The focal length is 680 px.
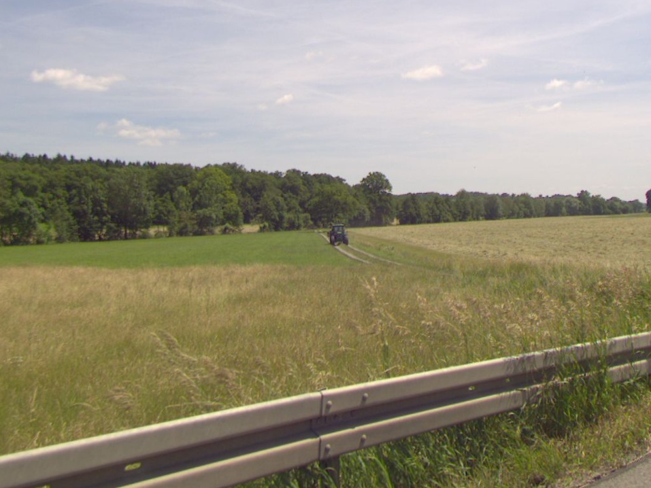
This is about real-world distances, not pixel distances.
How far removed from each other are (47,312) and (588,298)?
63.2 feet

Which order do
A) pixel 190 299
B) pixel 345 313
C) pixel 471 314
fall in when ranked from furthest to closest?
pixel 190 299
pixel 345 313
pixel 471 314

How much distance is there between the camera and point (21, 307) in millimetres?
27192

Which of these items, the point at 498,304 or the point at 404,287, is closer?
the point at 498,304

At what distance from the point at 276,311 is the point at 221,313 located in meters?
2.53

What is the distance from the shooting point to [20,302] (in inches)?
1096

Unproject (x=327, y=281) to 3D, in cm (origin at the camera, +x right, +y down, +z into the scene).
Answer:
(14, 172, 3235)

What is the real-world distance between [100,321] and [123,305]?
9.36 feet

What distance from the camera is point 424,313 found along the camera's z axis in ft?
74.1

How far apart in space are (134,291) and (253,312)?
1048 centimetres

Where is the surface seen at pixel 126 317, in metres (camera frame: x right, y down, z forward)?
(-6.79, 2.41, 23.52)

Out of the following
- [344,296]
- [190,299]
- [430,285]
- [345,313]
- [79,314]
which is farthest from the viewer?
[430,285]

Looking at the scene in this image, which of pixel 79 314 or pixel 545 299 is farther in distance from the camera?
pixel 79 314

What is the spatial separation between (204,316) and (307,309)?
3.63m

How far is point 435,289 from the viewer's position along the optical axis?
94.4ft

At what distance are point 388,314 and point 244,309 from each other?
223 inches

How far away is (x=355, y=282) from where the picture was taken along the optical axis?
3325 centimetres

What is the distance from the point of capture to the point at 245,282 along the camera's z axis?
33.6 m

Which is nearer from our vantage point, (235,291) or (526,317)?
(526,317)

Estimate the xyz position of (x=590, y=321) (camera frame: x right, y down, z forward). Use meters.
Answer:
(6.78, 1.89, 17.27)

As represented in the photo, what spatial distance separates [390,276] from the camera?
1390 inches

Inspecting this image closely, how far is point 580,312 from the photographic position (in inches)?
721

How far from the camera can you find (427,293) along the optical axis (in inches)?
1104
